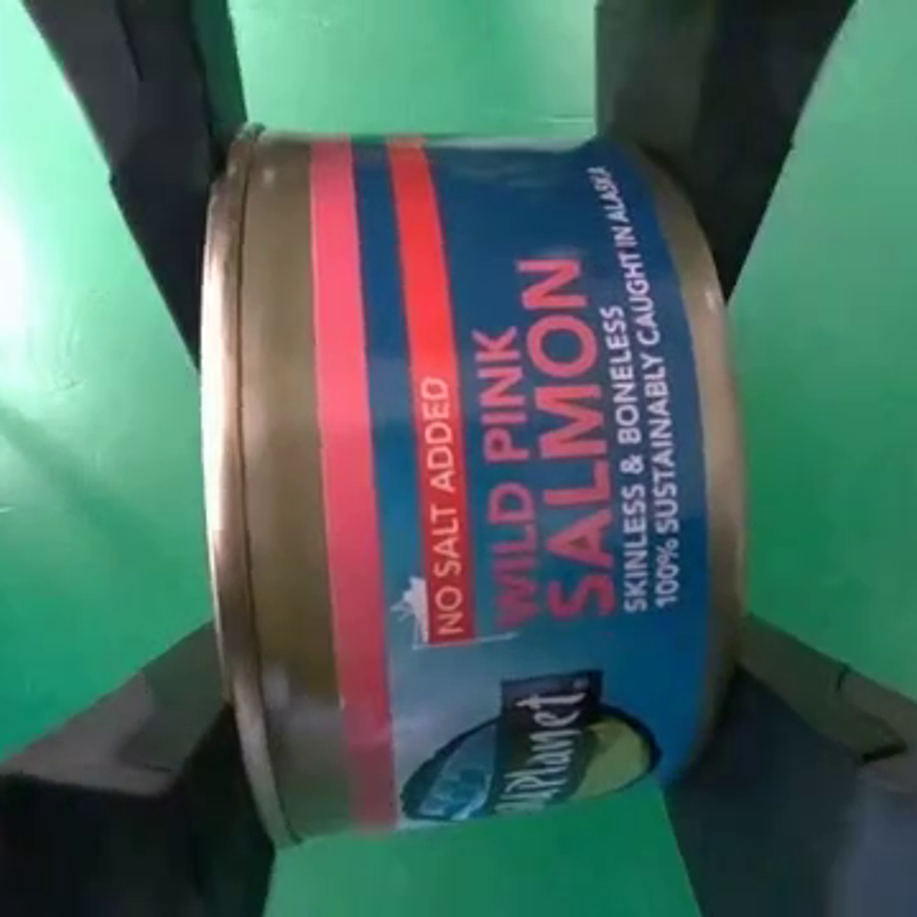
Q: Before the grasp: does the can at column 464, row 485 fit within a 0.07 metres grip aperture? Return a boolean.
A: True
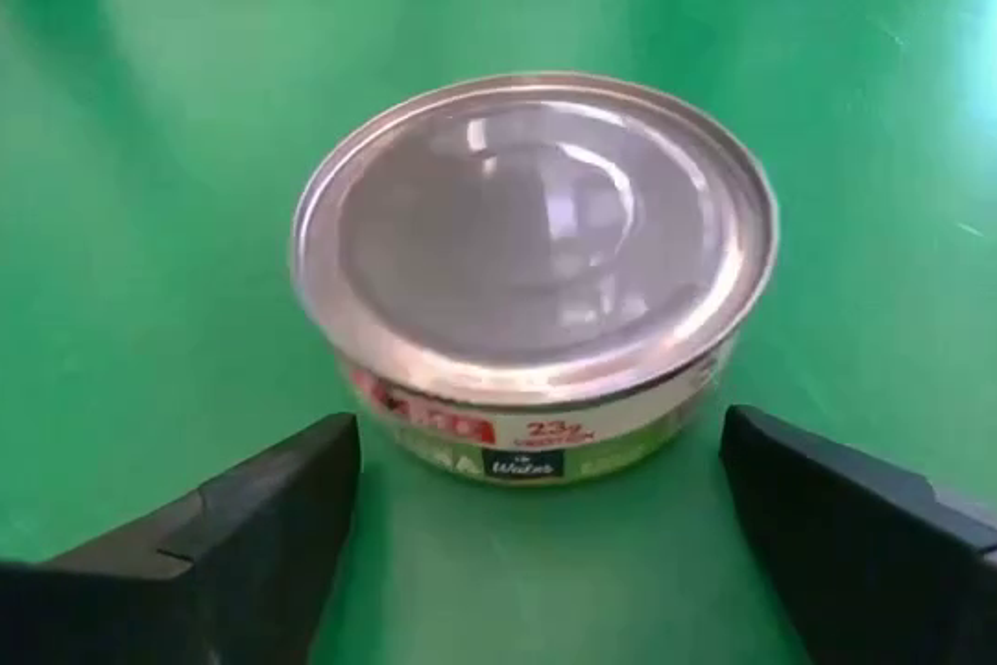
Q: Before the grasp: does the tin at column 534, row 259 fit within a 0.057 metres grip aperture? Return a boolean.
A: False
